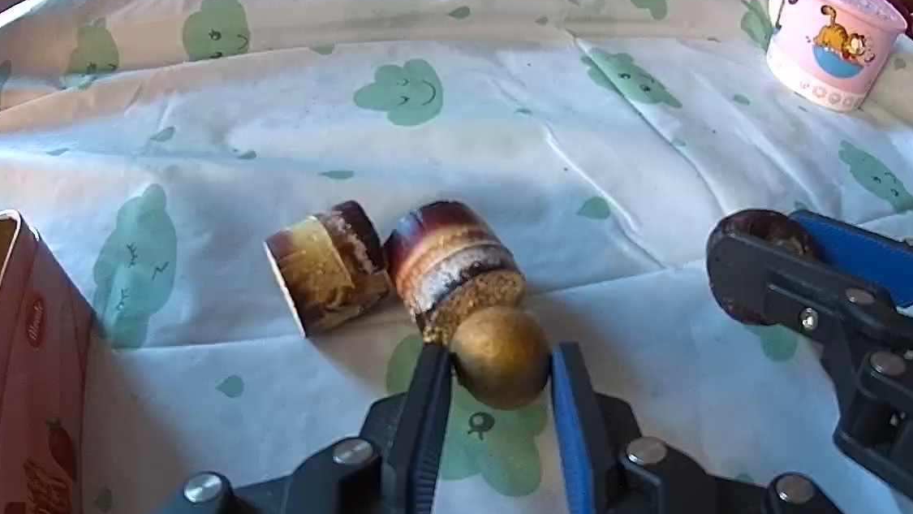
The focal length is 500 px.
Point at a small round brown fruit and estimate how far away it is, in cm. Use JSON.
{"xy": [497, 345], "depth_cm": 11.4}
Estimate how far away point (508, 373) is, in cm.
11.2
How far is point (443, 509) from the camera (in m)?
0.11
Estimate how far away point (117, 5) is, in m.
0.22
